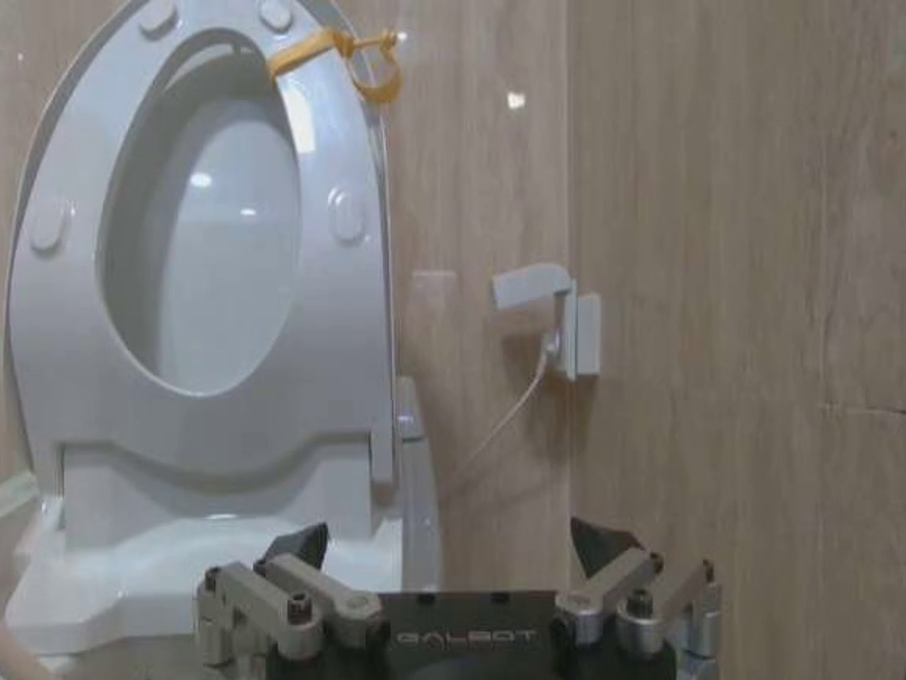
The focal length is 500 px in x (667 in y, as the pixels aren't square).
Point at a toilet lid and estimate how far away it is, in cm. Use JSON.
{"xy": [206, 358], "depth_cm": 54.4}
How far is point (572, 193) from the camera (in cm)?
82.2
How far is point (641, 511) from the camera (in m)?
0.59
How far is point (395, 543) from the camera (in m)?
0.51
